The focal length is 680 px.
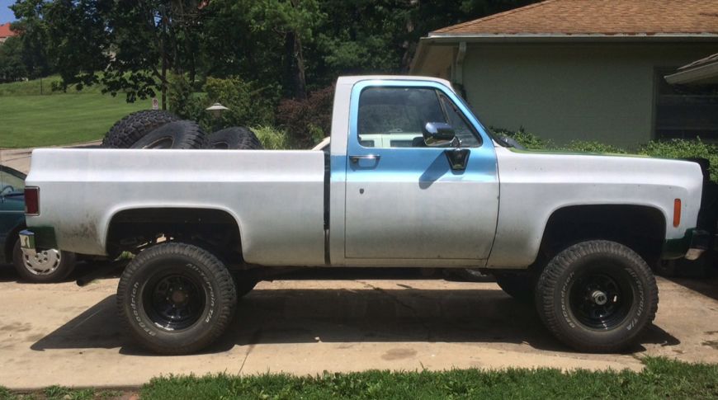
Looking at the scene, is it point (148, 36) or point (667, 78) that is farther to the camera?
point (148, 36)

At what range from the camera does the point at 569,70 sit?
12312mm

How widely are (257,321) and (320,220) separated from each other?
1.68m

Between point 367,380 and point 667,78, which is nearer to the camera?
point 367,380

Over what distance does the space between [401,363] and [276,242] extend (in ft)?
4.36

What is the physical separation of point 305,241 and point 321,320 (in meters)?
1.40

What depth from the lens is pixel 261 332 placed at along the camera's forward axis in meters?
5.98

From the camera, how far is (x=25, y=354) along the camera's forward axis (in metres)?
5.39

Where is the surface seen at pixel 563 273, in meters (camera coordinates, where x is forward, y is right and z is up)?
(5.24, 1.58, -0.57)

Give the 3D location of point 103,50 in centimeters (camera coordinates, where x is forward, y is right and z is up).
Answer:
(3575, -1350, 789)

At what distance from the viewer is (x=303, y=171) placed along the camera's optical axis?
5172 mm

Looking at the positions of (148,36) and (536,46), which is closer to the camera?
(536,46)

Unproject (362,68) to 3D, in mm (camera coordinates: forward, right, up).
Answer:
(31484, 173, 6145)

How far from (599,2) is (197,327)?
11309mm

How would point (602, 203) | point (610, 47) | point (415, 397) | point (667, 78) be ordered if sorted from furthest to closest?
1. point (610, 47)
2. point (667, 78)
3. point (602, 203)
4. point (415, 397)

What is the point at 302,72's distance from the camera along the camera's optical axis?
3120 cm

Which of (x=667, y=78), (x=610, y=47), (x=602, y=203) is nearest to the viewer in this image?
(x=602, y=203)

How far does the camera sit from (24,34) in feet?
136

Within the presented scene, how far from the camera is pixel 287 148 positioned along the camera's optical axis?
17688 millimetres

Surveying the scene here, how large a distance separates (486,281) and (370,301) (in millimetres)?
1430

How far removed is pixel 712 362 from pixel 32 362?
17.1ft

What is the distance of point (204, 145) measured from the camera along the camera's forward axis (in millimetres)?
5891

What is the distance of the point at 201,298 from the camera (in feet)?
17.6
